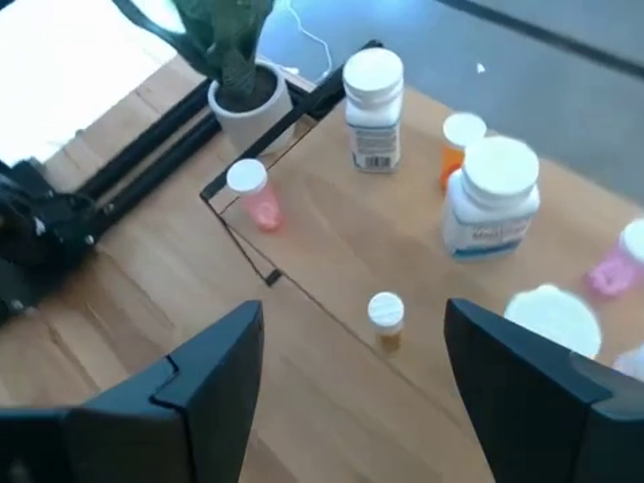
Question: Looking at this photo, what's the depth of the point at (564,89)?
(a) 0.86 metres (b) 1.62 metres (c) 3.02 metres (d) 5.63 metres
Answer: (b) 1.62 metres

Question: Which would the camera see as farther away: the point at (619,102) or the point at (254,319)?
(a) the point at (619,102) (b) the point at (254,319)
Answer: (a) the point at (619,102)

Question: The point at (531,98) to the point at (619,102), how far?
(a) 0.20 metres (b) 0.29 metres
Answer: (b) 0.29 metres

